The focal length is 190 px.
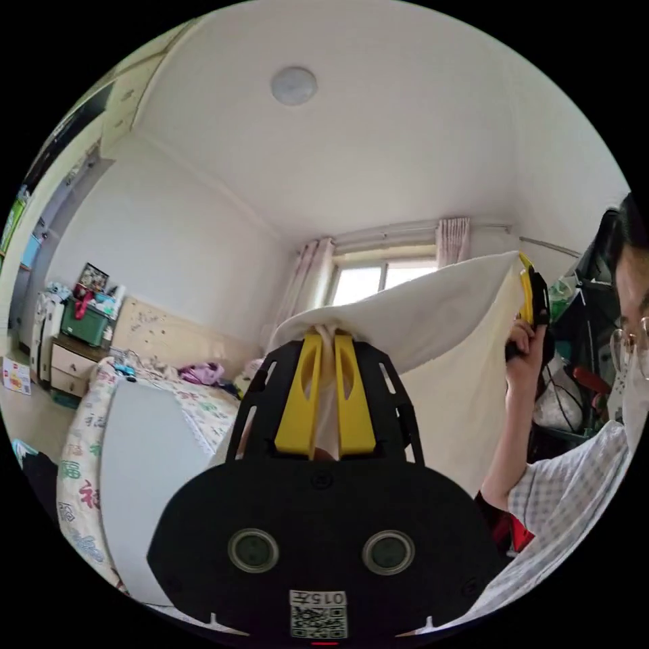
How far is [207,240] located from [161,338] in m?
1.341

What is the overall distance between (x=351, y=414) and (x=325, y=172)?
2612 mm

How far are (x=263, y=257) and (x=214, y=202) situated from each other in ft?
3.671

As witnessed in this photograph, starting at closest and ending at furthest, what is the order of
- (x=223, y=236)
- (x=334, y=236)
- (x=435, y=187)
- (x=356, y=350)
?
(x=356, y=350), (x=435, y=187), (x=223, y=236), (x=334, y=236)

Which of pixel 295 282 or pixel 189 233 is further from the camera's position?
pixel 295 282

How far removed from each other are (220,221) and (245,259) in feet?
2.218

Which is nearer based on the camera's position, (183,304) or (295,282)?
(183,304)

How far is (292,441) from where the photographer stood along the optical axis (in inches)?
2.43

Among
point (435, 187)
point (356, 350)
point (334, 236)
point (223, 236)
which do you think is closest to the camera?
point (356, 350)

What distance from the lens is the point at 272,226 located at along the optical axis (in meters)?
2.809

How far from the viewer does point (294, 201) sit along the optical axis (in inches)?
91.14

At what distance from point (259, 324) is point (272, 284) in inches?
26.88

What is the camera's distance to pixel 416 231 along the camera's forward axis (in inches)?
89.19

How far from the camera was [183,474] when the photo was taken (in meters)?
0.410

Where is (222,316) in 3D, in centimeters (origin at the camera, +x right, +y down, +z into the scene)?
(-141.8, -20.0, 231.8)

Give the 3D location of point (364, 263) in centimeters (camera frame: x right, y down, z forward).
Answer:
(57.6, -106.4, 288.4)

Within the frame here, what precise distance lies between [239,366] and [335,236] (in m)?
2.500

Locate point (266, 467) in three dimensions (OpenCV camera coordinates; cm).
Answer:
(-1.9, 4.2, 4.7)

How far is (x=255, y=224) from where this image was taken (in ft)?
8.356

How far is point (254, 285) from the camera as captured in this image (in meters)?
2.681

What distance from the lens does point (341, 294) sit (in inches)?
112.26

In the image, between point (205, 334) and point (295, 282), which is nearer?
point (205, 334)

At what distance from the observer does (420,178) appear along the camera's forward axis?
1.598 meters
